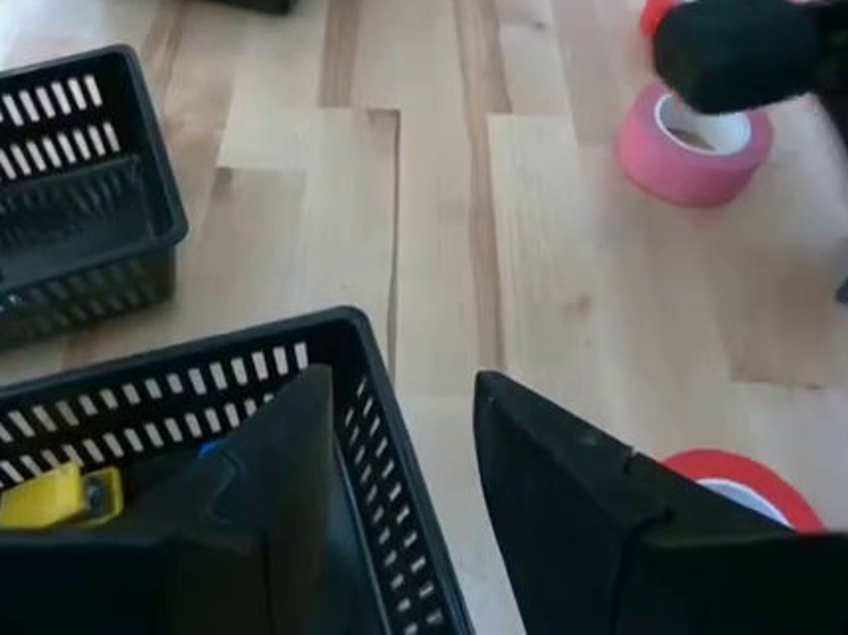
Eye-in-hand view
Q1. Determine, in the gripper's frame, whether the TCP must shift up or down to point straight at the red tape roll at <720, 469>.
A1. down

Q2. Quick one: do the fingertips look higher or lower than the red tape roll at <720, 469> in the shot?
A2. higher

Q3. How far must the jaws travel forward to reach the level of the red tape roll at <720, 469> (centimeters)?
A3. about 8.0 cm

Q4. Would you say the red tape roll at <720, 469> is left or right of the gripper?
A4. right

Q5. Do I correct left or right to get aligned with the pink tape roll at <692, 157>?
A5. right

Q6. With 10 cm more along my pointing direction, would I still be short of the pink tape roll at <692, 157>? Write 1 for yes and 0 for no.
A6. 1

